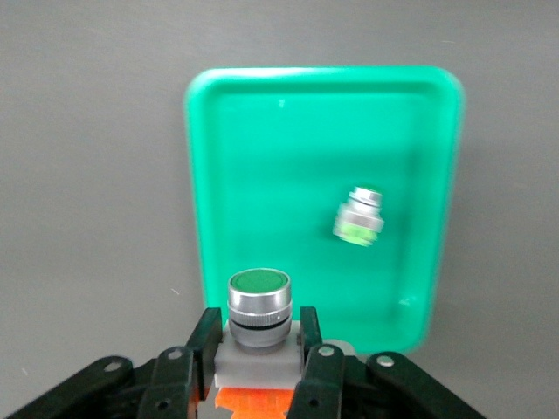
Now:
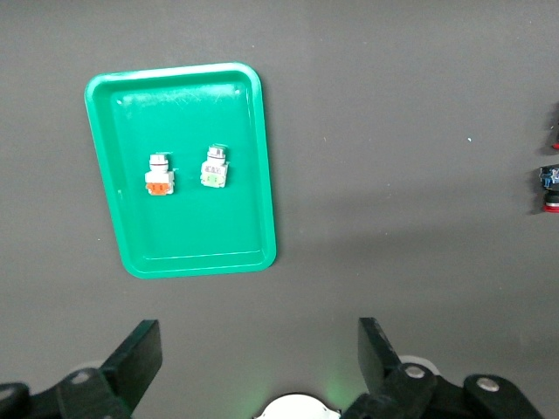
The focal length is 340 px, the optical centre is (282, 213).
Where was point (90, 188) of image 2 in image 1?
[173, 229]
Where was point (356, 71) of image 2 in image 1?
out of view
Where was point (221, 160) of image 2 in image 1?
[377, 210]
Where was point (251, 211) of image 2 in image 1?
[395, 277]
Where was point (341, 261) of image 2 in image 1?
[503, 349]
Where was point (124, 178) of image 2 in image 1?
[224, 220]
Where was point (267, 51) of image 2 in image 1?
[474, 53]
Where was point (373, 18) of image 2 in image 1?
out of view
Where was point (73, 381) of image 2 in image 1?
on the gripper
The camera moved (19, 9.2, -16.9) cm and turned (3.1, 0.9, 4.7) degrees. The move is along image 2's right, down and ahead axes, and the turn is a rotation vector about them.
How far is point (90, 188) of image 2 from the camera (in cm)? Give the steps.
Same point in image 1: (173, 229)
Lens distortion: small
Corrected for the turn = (173, 229) rotated by (-3.1, -0.9, -4.7) degrees = (169, 257)
Parallax in x = 169 - 90 = 79 px
Pixels from centre = 169 - 282 = -113 px
Depth = (focal length * move right - pixels from centre * move ahead) / parallax = (340 * 19 - (-113) * (-16.9)) / 79 = (6460 - 1909.7) / 79 = 4550.3 / 79 = 57.6 cm
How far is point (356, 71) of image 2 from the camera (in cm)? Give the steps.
Same point in image 1: out of view, so can't triangulate
Estimated depth ~ 51.4 cm
